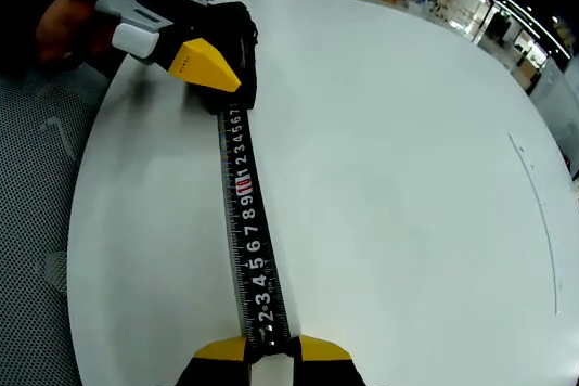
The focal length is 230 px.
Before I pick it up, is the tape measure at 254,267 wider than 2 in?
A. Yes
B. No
B
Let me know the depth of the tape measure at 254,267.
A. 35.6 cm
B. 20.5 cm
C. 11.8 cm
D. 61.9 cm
C
